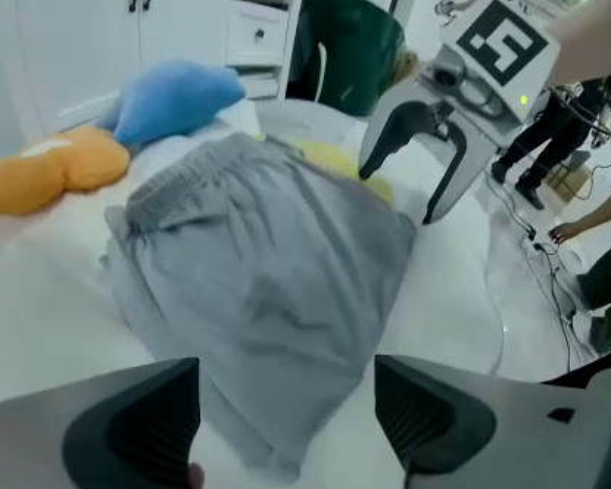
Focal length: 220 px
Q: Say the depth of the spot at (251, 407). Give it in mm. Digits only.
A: 123
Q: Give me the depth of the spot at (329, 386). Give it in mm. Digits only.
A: 143
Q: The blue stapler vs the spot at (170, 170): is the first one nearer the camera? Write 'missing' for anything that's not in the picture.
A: missing
